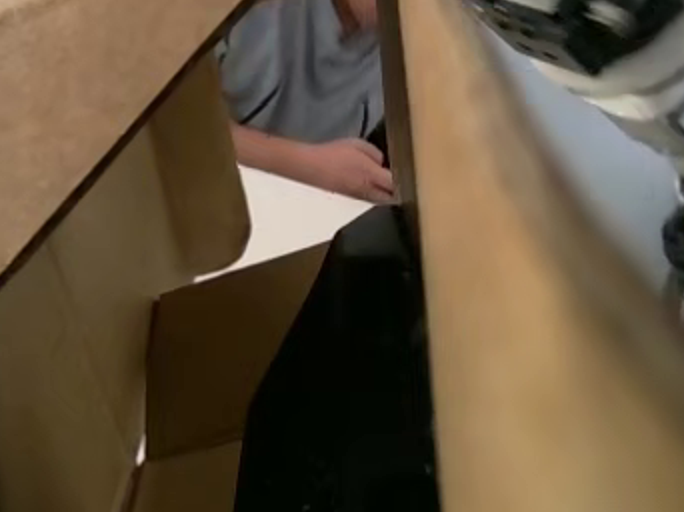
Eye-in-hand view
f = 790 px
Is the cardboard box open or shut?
It is open.
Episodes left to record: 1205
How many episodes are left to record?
1205 episodes
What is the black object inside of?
The black object is inside the cardboard box.
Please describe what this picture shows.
The picture shows a close view into an open brown cardboard box with a black object inside it, while a person in a grey shirt is visible beyond a white surface.
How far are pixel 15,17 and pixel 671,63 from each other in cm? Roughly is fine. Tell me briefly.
In the real scene, pixel 15,17 and pixel 671,63 are separated by 25 cm, point to point.
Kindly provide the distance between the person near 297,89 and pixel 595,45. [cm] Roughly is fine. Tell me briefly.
The straight-line distance between the person near 297,89 and pixel 595,45 is 92 cm.
